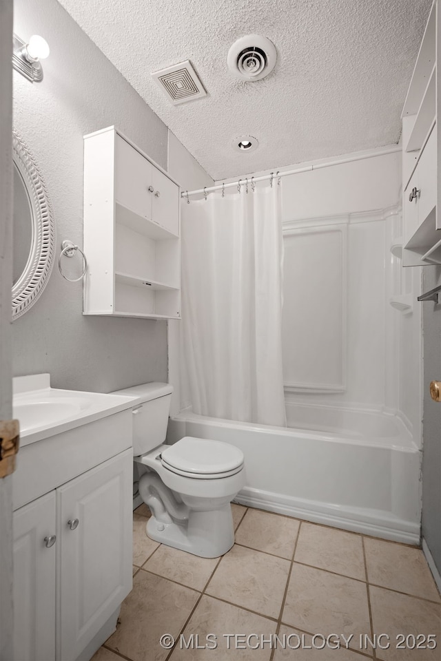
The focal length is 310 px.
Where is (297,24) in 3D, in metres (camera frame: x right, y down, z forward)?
(0.34, -1.37, 1.37)

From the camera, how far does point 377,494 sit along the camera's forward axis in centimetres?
159

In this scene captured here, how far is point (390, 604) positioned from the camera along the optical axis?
118cm

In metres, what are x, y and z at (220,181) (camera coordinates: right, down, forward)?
(0.00, -1.33, 2.73)

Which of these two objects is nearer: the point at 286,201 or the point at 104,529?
the point at 104,529

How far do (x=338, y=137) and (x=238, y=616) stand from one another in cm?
273

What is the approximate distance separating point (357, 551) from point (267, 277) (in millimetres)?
1516

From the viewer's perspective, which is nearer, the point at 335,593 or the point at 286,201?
the point at 335,593

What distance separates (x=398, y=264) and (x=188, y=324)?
1.59 m

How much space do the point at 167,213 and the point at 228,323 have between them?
30.5 inches

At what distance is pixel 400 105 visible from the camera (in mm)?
1832

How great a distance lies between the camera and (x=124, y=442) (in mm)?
1051

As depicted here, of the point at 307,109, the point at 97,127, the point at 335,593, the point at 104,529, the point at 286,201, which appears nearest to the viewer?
the point at 104,529

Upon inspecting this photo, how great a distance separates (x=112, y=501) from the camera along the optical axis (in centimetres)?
100

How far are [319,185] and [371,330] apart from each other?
125cm

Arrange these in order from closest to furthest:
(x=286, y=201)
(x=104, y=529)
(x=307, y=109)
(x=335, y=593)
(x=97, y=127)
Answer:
(x=104, y=529) < (x=335, y=593) < (x=97, y=127) < (x=307, y=109) < (x=286, y=201)

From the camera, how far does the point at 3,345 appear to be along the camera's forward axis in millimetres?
329

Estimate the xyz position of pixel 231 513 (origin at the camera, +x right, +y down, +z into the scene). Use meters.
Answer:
(0.06, 1.02, 1.70)

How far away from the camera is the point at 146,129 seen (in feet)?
6.14

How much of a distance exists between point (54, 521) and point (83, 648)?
0.43 m

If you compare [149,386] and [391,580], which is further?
[149,386]

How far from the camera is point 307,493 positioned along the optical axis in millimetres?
1711

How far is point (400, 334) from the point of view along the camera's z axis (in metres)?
2.22
